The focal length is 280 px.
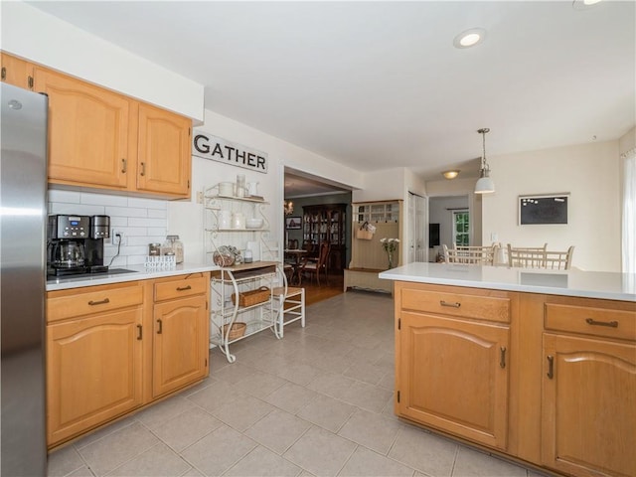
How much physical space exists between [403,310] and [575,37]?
2.14 m

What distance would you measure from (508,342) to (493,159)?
434 centimetres

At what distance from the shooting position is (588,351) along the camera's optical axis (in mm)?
1212

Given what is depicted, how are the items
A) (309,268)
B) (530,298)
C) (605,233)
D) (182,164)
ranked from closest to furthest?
(530,298) < (182,164) < (605,233) < (309,268)

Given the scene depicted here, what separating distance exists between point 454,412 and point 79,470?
77.0 inches

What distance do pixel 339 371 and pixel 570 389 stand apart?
159cm

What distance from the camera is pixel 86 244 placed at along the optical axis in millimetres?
1910

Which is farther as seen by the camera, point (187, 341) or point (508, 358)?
point (187, 341)

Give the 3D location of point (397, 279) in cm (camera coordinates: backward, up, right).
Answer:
(-164, -25, 48)

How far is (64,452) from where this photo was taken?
1491mm

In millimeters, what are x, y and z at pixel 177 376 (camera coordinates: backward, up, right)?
(-1979, -989, -1010)

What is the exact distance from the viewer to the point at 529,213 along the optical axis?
4414 millimetres

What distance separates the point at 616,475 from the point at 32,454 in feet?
8.37

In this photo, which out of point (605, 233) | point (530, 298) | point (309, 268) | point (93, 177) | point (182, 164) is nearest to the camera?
point (530, 298)

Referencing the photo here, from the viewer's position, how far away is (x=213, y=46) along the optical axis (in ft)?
6.33

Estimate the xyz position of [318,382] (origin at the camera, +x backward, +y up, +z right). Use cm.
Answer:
(-224, -117, 0)

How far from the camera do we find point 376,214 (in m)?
5.88

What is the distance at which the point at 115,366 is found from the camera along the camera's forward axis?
65.2 inches

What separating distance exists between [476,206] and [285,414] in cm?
595

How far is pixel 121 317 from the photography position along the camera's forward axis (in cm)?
168

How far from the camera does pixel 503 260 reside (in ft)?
13.0

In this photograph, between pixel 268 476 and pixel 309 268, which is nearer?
pixel 268 476

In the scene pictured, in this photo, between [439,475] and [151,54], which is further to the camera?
[151,54]
